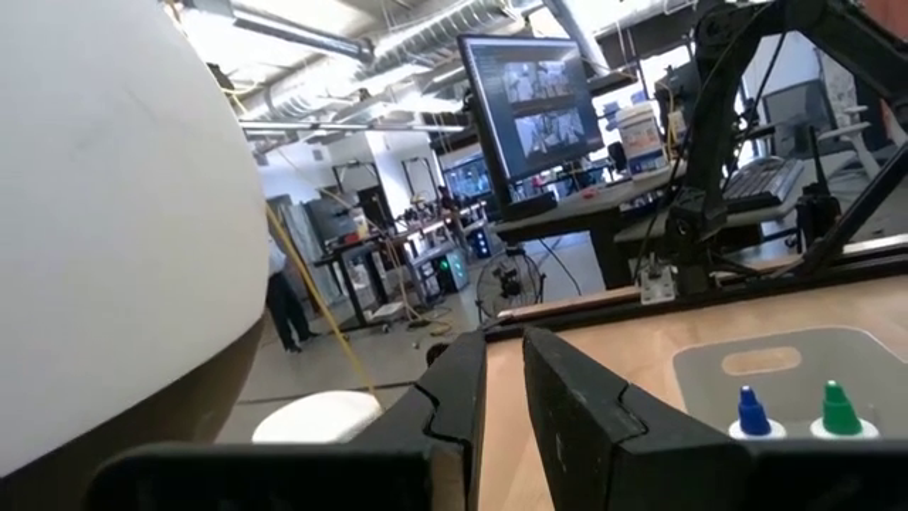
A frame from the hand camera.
Figure out the distance from the fingertips to the blue-tipped bottle near (755, 426). (Unit: meters)
Answer: 0.212 m
